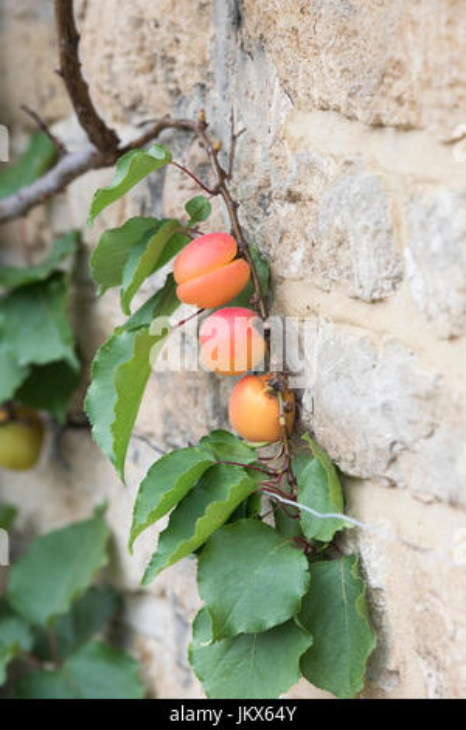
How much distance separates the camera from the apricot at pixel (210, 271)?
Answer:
About 73.4 cm.
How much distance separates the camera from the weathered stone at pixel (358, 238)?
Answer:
About 69.7 cm.
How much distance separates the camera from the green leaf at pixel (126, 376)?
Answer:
About 73.6 cm.
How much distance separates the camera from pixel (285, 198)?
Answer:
About 75.8 cm.
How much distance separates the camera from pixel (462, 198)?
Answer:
About 62.8 cm.
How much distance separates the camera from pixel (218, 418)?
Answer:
About 87.0 cm.
